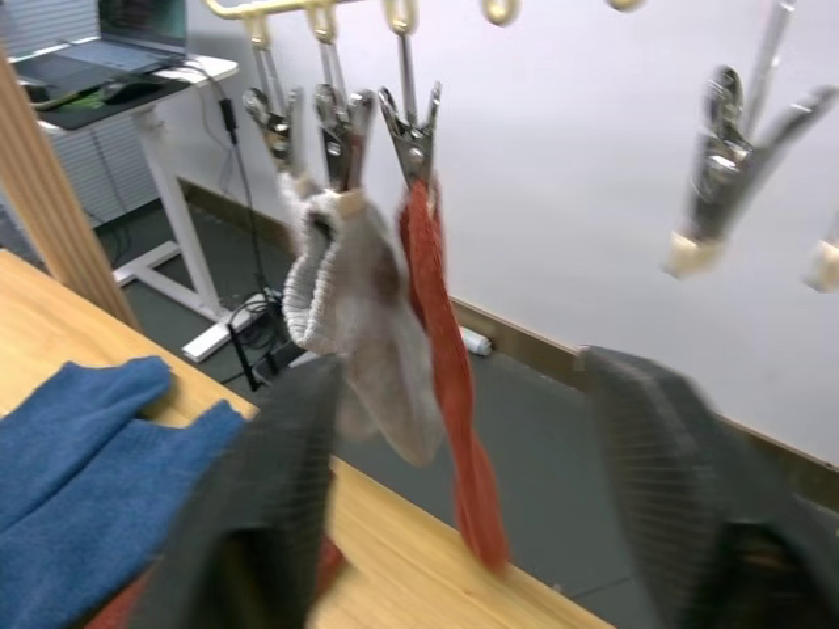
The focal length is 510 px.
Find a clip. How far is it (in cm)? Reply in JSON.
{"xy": [345, 121], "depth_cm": 20.5}
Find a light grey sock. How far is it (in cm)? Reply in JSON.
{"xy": [348, 308], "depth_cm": 25.2}
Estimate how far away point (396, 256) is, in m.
0.26
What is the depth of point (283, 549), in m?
0.06
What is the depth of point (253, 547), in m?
0.06
